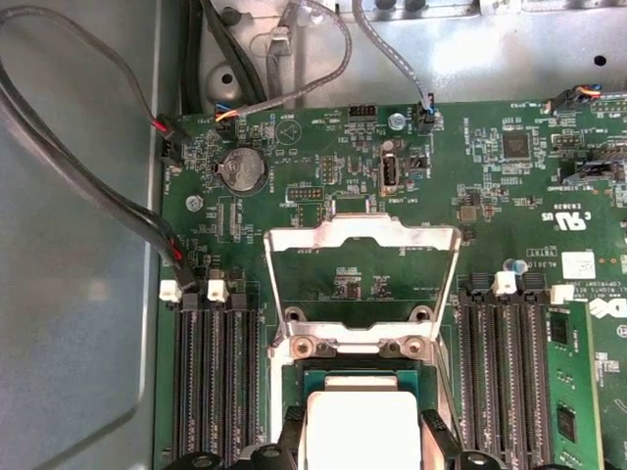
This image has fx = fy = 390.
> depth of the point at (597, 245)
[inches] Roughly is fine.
I'd estimate 6 in.
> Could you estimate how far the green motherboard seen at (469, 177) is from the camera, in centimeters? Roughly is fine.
17 cm, roughly.
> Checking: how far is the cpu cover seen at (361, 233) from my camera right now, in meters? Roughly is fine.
Roughly 0.12 m from the viewpoint.
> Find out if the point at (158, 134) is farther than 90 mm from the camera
yes
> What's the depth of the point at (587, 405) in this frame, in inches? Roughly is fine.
It's 5 in away.
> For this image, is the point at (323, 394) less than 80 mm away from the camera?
no
